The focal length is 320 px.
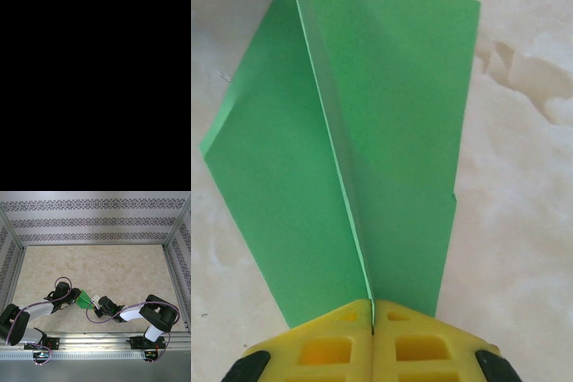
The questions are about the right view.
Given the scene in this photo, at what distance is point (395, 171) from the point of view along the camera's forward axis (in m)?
0.118

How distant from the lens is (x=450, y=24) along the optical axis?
14.8 centimetres

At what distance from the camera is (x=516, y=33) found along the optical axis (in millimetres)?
151

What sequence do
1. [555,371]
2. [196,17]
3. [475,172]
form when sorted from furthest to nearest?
1. [196,17]
2. [475,172]
3. [555,371]

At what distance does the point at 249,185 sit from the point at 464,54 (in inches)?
4.17

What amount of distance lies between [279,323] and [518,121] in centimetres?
11.6

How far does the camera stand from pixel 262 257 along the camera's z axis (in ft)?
0.341

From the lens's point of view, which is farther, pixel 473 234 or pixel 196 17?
pixel 196 17

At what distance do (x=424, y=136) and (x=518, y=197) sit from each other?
41 millimetres

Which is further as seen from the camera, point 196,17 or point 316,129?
point 196,17

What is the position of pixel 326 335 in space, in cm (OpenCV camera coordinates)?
(-1.2, 3.2, 7.0)

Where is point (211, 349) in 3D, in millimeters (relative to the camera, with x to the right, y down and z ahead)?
(-51, 48, 93)

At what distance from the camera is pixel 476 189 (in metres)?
0.119

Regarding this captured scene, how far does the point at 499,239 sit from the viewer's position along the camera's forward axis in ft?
0.366

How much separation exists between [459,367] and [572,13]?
0.565ft

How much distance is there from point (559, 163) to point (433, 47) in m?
0.071

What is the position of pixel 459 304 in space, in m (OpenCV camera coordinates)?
(0.024, 0.036, 0.102)

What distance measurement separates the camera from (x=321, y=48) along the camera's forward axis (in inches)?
5.47

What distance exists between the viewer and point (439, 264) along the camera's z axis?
0.349ft

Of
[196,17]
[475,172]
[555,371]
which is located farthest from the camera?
[196,17]

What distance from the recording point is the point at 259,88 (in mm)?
129

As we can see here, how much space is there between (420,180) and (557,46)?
3.75 inches
